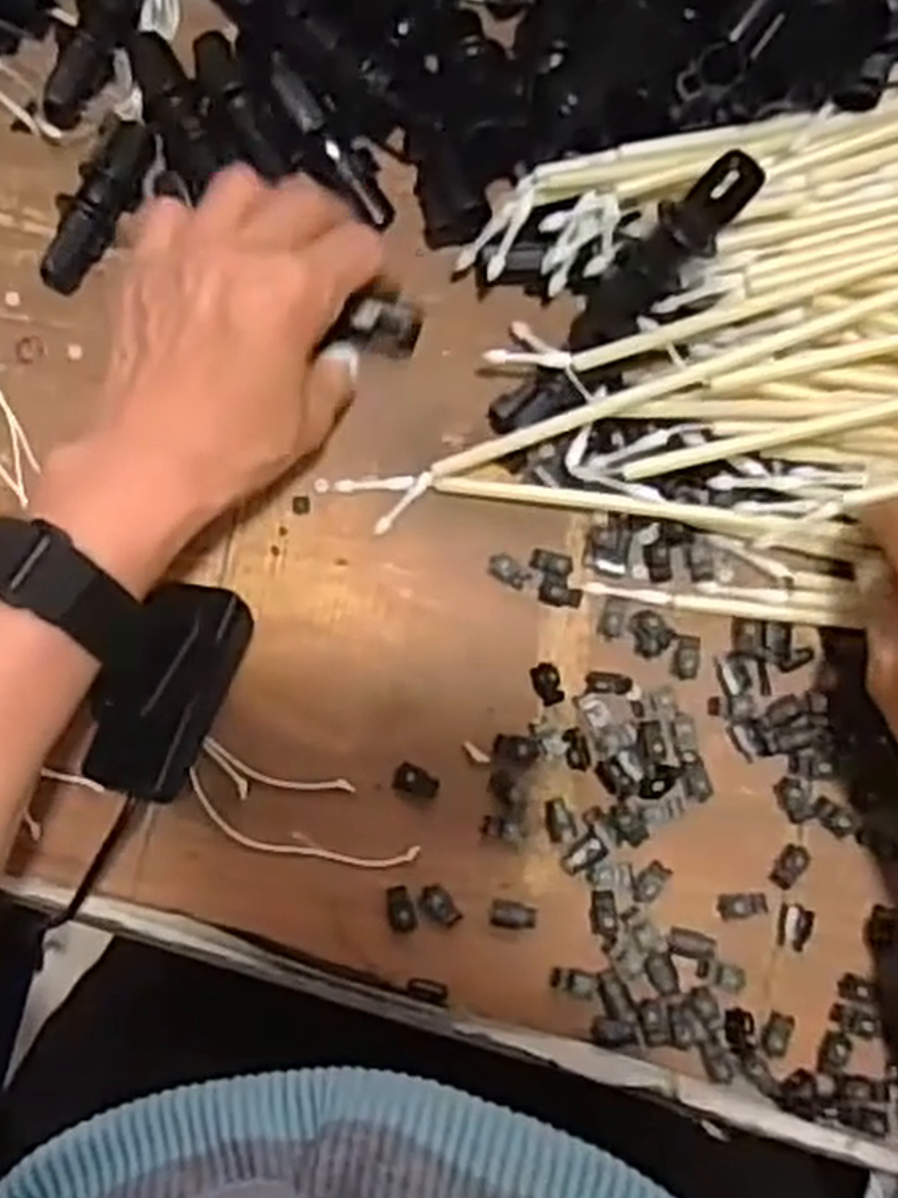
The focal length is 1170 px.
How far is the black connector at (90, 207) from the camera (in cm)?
44.3
